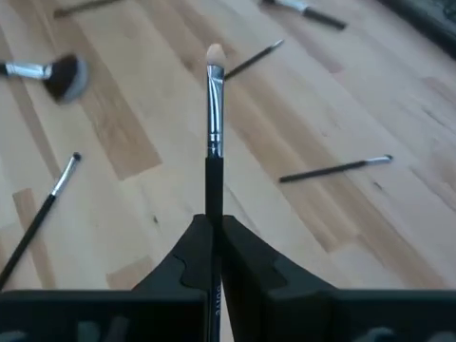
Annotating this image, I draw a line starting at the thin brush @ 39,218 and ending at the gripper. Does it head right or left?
right
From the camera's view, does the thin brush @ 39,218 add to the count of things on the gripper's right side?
no
